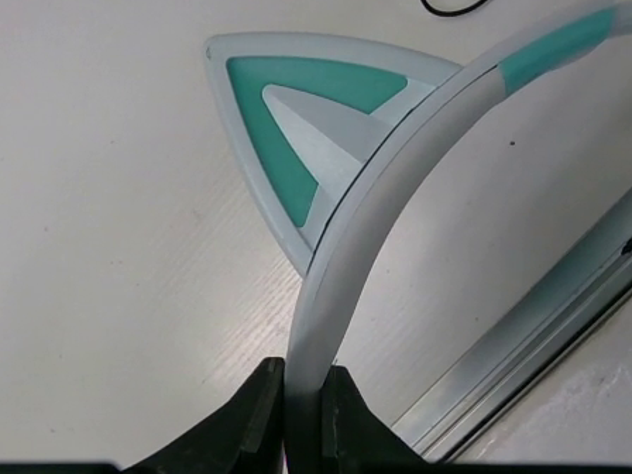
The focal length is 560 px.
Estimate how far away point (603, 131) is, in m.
0.30
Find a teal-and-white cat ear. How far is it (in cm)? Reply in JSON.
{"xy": [309, 102], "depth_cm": 11.4}
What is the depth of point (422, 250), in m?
0.33
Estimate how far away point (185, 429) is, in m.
0.39
